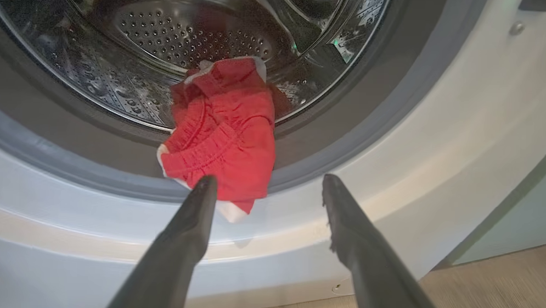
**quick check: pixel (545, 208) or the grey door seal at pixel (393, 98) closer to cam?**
grey door seal at pixel (393, 98)

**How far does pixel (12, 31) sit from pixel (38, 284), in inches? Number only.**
10.0

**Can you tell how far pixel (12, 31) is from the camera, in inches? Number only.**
7.5

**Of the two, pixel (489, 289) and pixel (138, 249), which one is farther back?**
pixel (489, 289)

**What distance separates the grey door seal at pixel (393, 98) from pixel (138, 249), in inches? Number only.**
10.6

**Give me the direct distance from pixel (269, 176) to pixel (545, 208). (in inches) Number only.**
15.2

